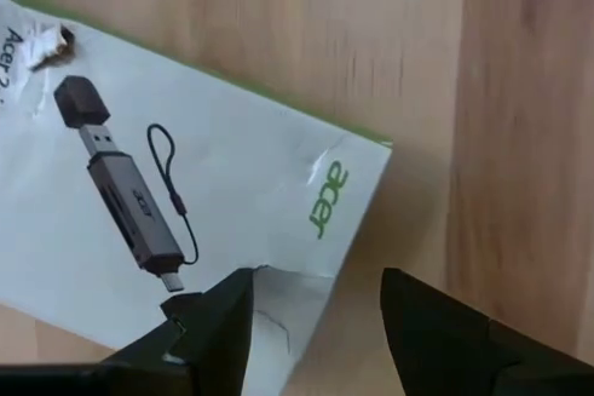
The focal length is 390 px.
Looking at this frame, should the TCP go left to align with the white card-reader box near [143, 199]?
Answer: yes
